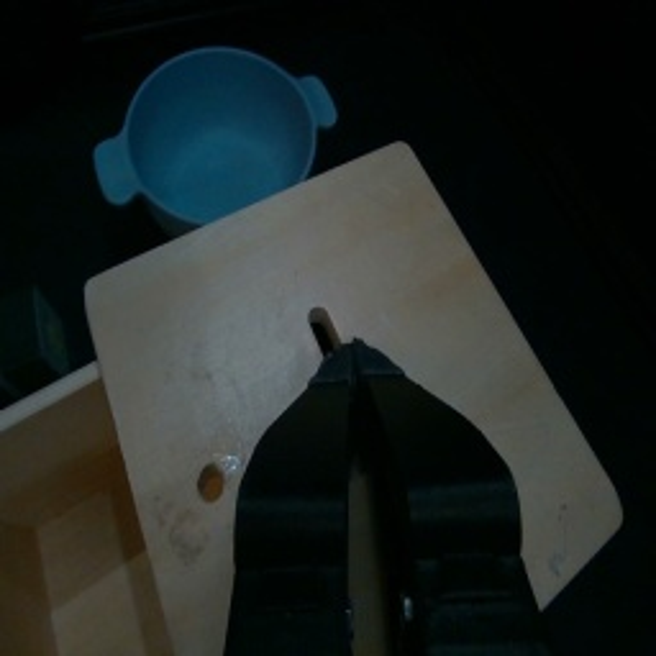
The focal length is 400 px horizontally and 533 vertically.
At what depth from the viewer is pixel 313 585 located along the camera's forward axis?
0.224 ft

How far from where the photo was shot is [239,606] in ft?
0.217

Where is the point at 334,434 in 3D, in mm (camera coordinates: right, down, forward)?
(1, 18, 88)

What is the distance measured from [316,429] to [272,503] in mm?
21

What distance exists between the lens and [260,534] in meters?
0.070

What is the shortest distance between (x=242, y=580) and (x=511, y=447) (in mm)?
117

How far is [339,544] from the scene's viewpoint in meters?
0.070

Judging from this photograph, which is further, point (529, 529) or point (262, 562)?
point (529, 529)

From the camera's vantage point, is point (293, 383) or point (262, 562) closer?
point (262, 562)

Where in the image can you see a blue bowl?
(219, 142)

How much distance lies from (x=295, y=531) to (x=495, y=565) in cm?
3.5

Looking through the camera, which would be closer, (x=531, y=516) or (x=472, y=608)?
(x=472, y=608)

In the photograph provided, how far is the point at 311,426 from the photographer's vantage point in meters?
0.091

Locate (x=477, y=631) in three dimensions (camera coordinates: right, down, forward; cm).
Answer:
(2.3, 3.6, 6.3)

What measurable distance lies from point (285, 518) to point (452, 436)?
3.7cm

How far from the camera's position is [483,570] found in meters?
0.069

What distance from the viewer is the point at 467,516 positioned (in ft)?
0.233

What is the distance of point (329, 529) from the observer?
70 mm
